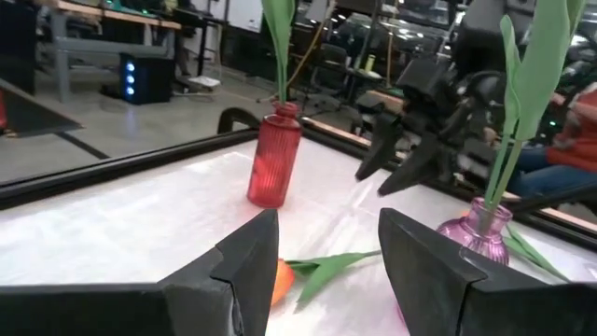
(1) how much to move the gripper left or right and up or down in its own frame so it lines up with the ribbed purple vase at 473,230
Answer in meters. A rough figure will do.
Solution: right 0.13 m / down 0.07 m
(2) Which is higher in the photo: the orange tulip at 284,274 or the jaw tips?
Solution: the jaw tips
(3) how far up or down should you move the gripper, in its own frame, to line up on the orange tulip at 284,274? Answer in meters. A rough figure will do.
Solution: down 0.12 m
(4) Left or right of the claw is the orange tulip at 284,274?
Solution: left
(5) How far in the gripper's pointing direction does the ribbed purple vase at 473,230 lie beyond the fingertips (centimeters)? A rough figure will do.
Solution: 11 cm
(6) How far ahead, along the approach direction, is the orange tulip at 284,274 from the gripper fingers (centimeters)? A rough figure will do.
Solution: 12 cm
